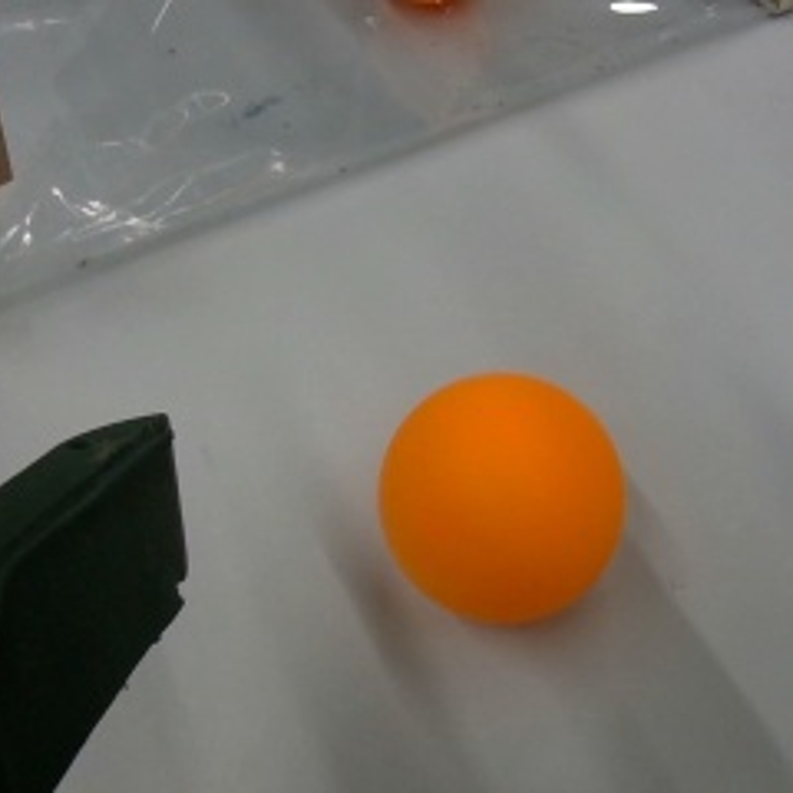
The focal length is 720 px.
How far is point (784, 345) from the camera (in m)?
0.16
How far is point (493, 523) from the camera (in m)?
0.10
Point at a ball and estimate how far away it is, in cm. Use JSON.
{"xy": [503, 493], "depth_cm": 10.2}
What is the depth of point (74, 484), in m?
0.07
